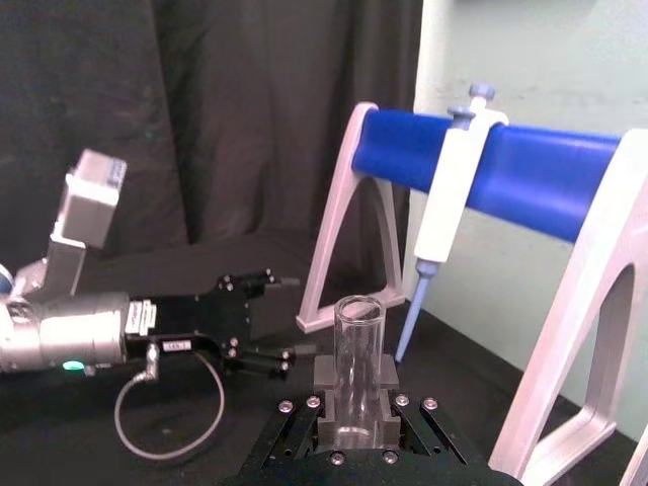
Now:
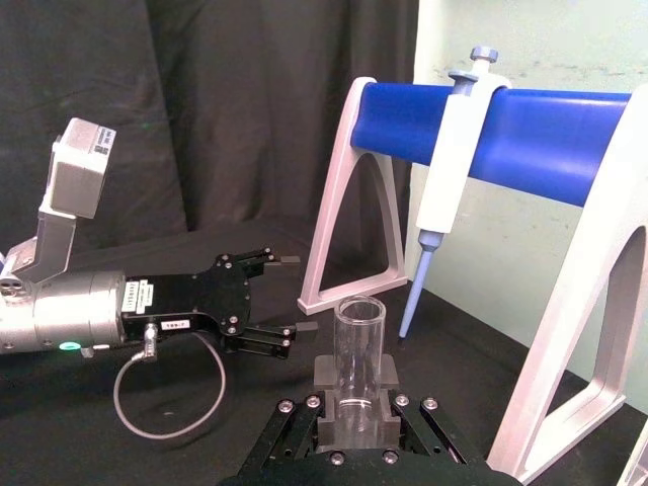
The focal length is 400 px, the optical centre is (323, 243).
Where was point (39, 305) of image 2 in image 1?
[45, 325]
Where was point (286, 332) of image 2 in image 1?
[284, 355]
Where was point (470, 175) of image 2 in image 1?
[467, 205]
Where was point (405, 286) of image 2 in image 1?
[403, 305]
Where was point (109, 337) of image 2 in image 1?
[112, 357]
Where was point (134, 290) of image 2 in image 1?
[137, 311]
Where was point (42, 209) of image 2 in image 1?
[53, 237]
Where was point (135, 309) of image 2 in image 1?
[138, 330]
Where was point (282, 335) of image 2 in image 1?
[282, 358]
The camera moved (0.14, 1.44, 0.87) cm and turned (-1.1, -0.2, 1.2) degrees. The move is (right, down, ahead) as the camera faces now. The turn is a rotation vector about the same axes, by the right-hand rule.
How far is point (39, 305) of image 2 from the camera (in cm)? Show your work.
Match in image 1: (45, 325)
Lens distortion: small
Without the rotation = (45, 325) rotated by (1.1, 0.2, -1.2) degrees = (50, 323)
Shift in y = 323 - 305 = 18 px
Pixels from centre = 323 - 243 = 80 px
Depth = (focal length × move down - pixels from centre × move ahead) / shift = (400 × 1.44 - 80 × 0.87) / 18 = (576 - 69.6) / 18 = 506.4 / 18 = 28.1 cm
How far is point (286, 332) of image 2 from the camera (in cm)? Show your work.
Match in image 1: (284, 355)
Lens distortion: small
Without the rotation = (284, 355) rotated by (1.1, 0.2, -1.2) degrees = (288, 347)
Shift in y = 347 - 332 = 15 px
Pixels from centre = 347 - 243 = 104 px
Depth = (focal length × move down - pixels from centre × move ahead) / shift = (400 × 1.44 - 104 × 0.87) / 15 = (576 - 90.48) / 15 = 485.52 / 15 = 32.4 cm
